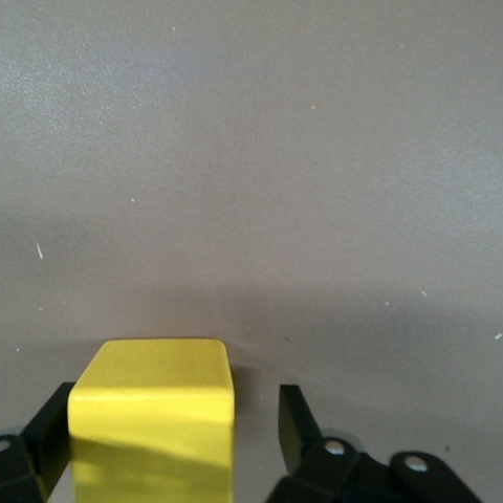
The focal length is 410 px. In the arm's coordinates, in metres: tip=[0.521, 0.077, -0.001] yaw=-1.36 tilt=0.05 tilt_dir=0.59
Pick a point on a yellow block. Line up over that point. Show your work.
Yellow block: at (155, 414)
Going straight down, the gripper lands at: (184, 400)
Offset right in the picture ≈ -0.005 m
Offset up in the picture ≈ 0.015 m (as if seen from straight overhead; perspective puts the point's pixel below the landing spot)
Picture right, in the arm's axes = (cos(yaw), sin(yaw)) = (cos(-1.36), sin(-1.36)) = (0.209, -0.978)
Picture up, in the arm's axes = (-sin(yaw), cos(yaw)) = (0.978, 0.209)
Move = offset right × picture right + offset up × picture up = -0.005 × (0.209, -0.978) + 0.015 × (0.978, 0.209) = (0.014, 0.008) m
Target = tip + move = (0.521, 0.077) + (0.014, 0.008) = (0.535, 0.085) m
Length of the move = √(0.014² + 0.008²) = 0.016 m
Lined up before the move (within 0.02 m)? 0.016 < 0.02, so yes
